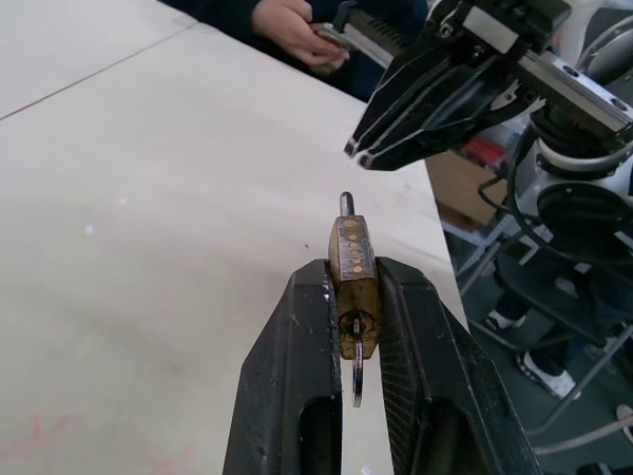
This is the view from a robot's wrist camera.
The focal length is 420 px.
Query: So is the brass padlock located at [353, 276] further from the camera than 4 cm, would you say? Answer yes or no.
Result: yes
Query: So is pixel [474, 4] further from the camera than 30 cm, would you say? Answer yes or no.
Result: no
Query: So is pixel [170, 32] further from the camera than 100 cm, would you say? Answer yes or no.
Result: no
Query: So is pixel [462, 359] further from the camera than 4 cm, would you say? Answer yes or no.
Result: yes
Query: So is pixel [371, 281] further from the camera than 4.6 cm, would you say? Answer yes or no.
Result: yes
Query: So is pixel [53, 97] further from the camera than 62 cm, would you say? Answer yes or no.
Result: no
